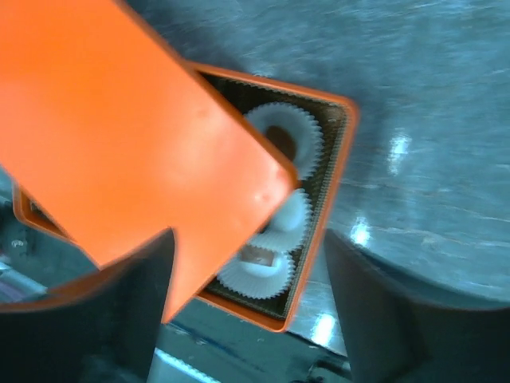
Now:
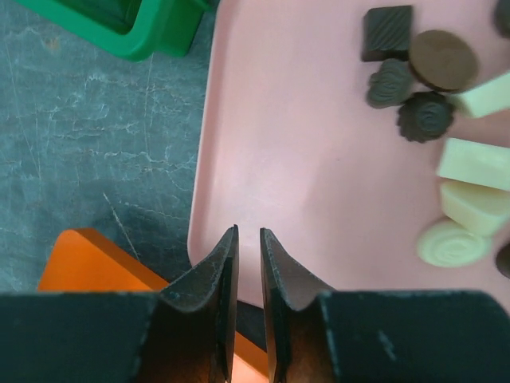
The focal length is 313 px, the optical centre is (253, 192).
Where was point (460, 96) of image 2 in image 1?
out of view
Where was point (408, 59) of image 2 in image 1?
out of view
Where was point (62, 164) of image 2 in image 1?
out of view
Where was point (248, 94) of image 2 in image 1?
out of view
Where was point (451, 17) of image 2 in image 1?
out of view
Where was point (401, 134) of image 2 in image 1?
out of view
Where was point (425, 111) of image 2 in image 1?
out of view
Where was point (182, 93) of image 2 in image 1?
out of view
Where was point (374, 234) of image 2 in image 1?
out of view
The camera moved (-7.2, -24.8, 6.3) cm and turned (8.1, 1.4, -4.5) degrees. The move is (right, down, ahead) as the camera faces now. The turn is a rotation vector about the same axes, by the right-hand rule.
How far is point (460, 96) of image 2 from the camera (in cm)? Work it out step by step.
Same point in image 1: out of view, so can't triangulate
Estimated depth ≈ 15.5 cm
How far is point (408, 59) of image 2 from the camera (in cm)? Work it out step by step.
Same point in image 1: out of view, so can't triangulate
Estimated depth ≈ 16.9 cm
